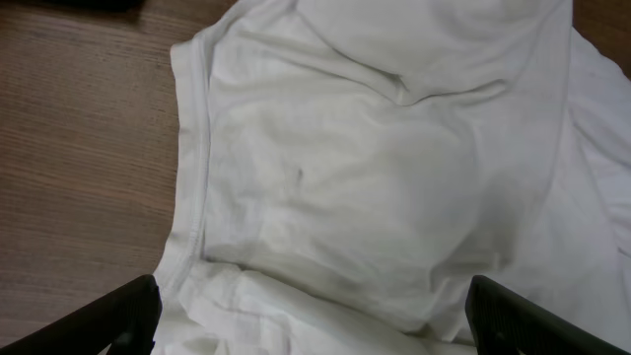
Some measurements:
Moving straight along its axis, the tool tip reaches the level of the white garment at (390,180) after 14.5 cm.
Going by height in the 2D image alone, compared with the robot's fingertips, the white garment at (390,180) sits higher.
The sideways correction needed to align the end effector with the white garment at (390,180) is 5.7 cm to the right.
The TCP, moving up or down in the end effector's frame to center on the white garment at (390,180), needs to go 3.5 cm down.
